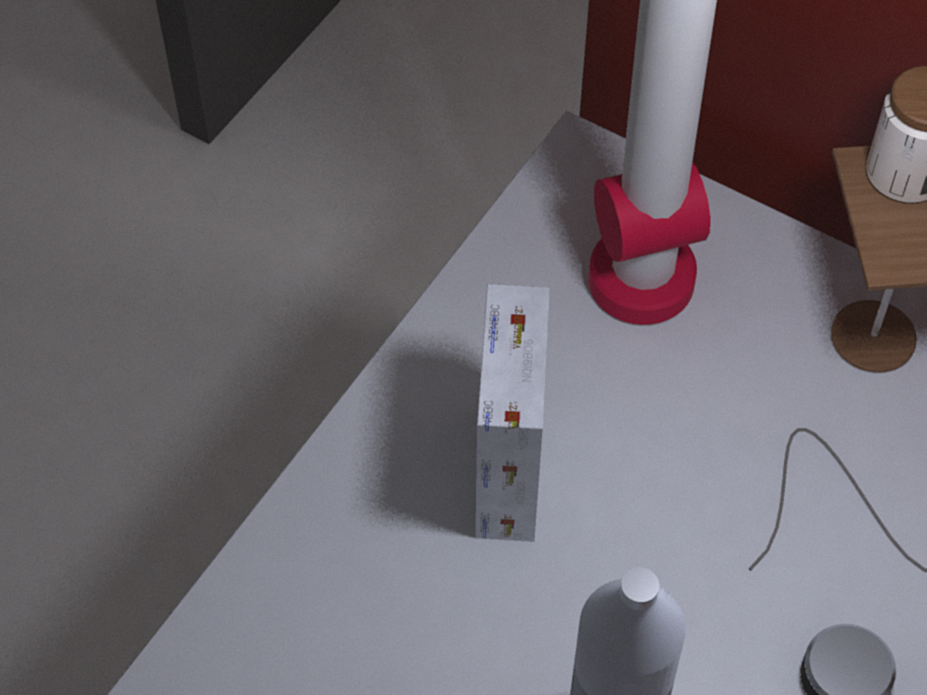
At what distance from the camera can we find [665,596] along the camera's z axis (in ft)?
4.915

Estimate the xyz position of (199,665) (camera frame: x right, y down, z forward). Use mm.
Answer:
(-251, 303, 1745)

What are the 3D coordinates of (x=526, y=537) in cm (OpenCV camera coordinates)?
(6.2, 18.7, 181.0)

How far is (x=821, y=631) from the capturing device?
1.730 meters

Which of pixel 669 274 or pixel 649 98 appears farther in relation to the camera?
pixel 669 274

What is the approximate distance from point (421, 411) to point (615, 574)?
26.8 cm

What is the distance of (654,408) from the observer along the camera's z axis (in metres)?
1.902

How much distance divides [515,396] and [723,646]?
0.333 meters

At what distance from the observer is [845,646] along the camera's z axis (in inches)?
67.64

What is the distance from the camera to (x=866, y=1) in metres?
1.815

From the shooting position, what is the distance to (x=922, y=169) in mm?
1720

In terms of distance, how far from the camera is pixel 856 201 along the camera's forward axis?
177.0cm

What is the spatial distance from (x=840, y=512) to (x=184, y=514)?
41.79 inches

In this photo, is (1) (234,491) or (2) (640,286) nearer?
(2) (640,286)

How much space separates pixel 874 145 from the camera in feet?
5.746

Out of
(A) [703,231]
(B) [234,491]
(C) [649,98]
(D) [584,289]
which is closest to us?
(C) [649,98]

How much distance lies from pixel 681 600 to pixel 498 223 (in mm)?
490

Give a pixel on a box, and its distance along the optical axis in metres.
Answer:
(511, 411), 1.643 metres
